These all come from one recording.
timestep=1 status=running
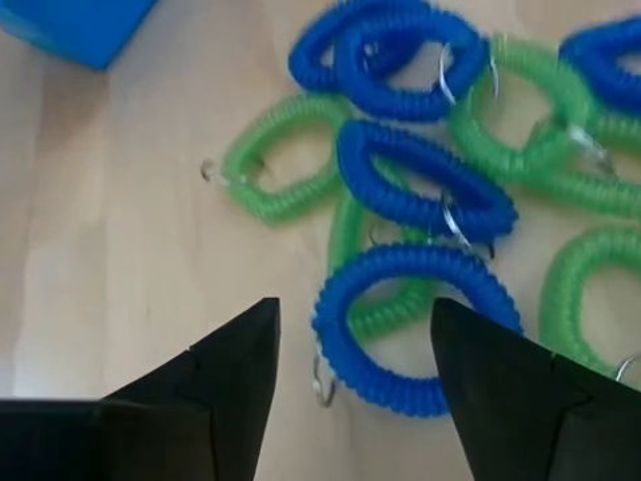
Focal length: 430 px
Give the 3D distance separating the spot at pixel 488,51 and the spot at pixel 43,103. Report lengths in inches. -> 9.5 inches
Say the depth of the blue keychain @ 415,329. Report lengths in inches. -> 5.2 inches
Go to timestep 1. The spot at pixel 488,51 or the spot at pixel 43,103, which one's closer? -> the spot at pixel 488,51
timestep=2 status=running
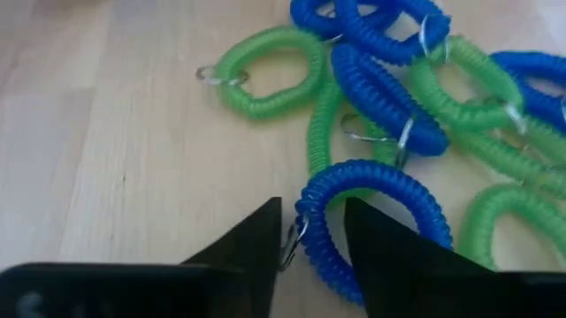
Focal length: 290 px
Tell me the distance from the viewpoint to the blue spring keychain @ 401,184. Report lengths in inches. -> 3.9 inches
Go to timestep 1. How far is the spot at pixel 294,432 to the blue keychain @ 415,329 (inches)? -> 1.9 inches
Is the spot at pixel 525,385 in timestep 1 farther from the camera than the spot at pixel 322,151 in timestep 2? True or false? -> false
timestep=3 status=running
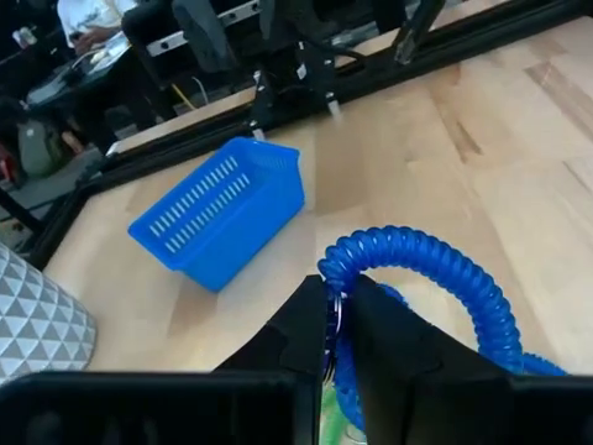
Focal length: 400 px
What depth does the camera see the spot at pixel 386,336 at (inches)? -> 2.8 inches
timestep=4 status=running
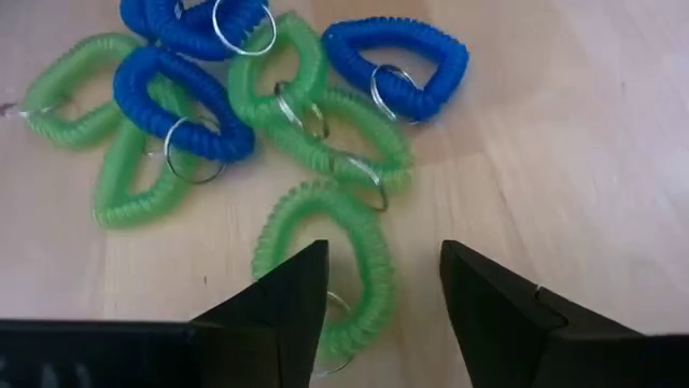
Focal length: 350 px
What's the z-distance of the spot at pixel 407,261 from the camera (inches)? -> 4.3 inches
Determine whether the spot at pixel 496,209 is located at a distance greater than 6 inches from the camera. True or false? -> false
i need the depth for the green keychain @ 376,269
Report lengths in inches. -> 4.0 inches
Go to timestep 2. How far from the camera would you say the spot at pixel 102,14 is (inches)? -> 6.6 inches
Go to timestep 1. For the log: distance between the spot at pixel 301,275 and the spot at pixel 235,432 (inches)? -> 3.4 inches
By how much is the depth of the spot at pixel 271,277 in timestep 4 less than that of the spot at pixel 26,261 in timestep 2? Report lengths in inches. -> 1.2 inches
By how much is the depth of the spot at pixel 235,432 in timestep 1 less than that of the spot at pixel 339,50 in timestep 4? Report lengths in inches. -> 2.6 inches
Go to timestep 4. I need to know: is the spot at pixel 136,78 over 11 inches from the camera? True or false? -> false
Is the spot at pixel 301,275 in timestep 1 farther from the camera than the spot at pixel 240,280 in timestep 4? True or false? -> true
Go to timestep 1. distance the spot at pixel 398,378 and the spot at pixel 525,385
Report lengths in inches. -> 2.1 inches
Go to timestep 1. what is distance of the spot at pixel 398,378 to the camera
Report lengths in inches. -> 4.6 inches
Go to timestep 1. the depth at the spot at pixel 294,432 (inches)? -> 5.2 inches
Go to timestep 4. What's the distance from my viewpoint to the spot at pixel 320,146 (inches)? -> 4.6 inches
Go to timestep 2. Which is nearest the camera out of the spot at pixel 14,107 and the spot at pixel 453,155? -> the spot at pixel 453,155
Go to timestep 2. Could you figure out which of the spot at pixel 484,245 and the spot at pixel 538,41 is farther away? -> the spot at pixel 538,41
